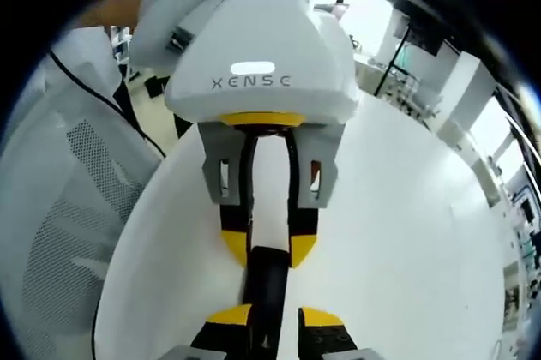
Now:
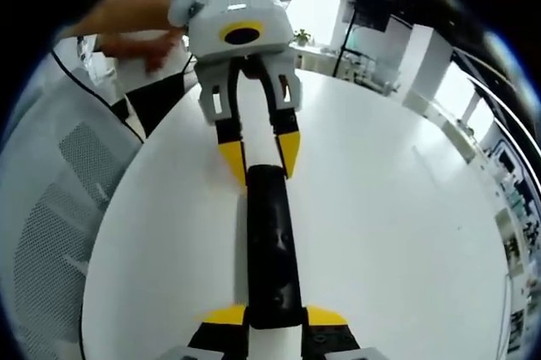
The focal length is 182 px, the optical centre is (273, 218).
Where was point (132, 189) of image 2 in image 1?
[145, 226]
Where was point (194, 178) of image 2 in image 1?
[216, 234]
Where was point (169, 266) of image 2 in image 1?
[184, 330]
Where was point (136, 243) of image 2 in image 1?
[150, 297]
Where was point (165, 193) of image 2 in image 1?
[182, 244]
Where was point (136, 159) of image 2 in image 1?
[152, 183]
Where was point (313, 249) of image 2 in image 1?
hidden
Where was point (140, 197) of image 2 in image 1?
[154, 241]
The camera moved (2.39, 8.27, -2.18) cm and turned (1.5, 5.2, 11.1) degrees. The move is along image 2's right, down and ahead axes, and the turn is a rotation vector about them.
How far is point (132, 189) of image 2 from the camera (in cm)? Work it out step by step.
Match in image 1: (145, 226)
Lens distortion: too large to triangulate
Depth by eye: about 18.4 cm
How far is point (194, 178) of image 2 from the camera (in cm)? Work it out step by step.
Match in image 1: (216, 234)
Lens distortion: too large to triangulate
Depth by eye: about 20.2 cm
